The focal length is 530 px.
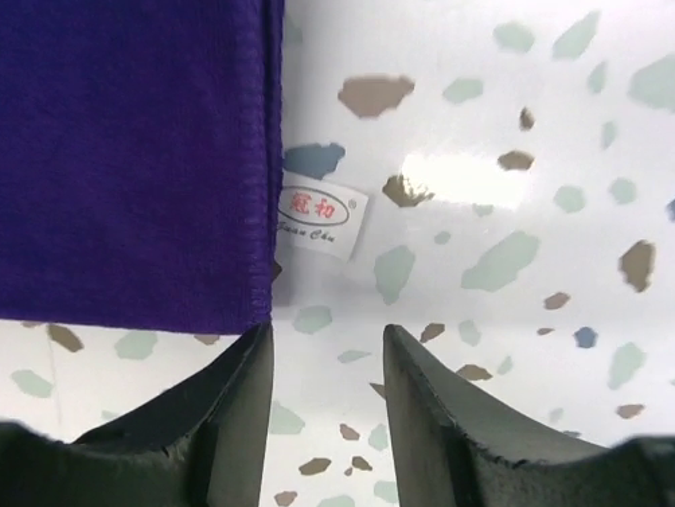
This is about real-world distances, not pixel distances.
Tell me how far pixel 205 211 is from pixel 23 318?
0.250 feet

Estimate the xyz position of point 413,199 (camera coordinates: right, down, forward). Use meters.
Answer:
(0.024, -0.017, 0.166)

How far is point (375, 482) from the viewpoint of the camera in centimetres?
21.8

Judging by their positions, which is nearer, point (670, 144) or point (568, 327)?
point (670, 144)

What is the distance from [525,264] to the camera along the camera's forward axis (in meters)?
0.176

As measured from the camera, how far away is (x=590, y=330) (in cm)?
18.8

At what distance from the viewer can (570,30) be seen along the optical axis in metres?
0.146

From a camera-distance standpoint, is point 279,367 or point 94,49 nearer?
point 94,49

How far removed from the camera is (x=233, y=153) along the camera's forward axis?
0.152m

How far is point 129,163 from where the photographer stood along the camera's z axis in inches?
6.09

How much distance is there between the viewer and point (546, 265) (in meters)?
0.177

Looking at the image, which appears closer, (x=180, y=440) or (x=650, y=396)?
(x=180, y=440)

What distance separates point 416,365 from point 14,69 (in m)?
0.132

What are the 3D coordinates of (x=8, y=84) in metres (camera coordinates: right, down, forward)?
(-0.091, -0.047, 0.145)

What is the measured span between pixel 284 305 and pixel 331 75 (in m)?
0.076

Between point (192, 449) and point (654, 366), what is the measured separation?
0.189 metres

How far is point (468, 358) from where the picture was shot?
192mm
